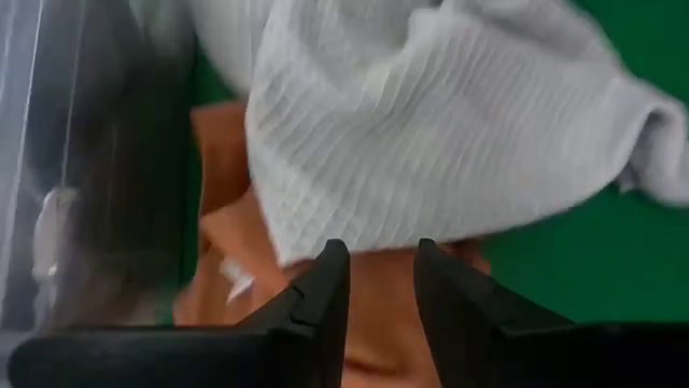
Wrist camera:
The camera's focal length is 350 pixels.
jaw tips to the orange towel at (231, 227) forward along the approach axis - 6.0cm
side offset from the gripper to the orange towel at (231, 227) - left by 6.7cm
